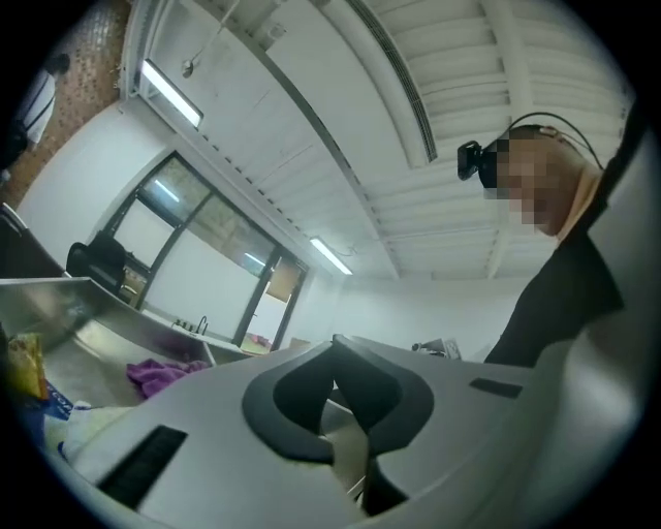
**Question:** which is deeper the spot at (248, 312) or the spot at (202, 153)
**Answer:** The spot at (248, 312).

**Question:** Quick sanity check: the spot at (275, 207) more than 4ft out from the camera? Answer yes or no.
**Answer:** Yes.

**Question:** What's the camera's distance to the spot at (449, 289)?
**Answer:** Roughly 9ft.

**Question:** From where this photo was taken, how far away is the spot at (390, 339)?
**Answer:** Roughly 9ft.

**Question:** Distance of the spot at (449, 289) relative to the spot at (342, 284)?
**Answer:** Roughly 8ft.

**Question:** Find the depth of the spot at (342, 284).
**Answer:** Roughly 13ft.

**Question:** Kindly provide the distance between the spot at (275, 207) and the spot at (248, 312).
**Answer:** Roughly 6ft.

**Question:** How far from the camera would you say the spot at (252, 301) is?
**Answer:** Roughly 8ft.

